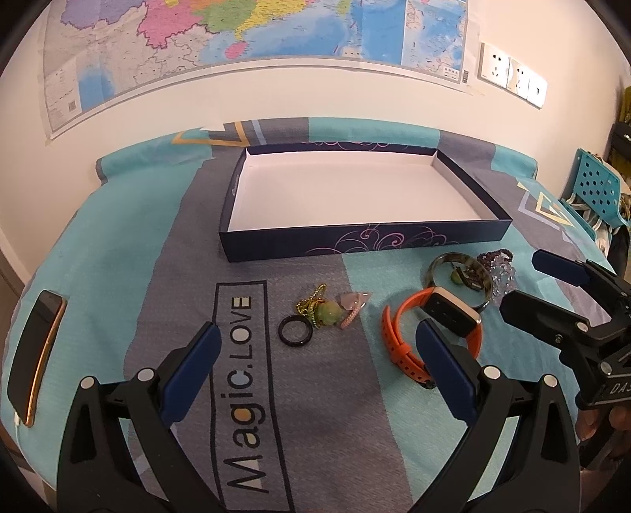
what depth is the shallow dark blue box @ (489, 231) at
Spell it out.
eight inches
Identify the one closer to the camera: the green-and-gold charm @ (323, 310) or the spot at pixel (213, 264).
the green-and-gold charm @ (323, 310)
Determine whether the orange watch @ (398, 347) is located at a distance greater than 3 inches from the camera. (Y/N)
Y
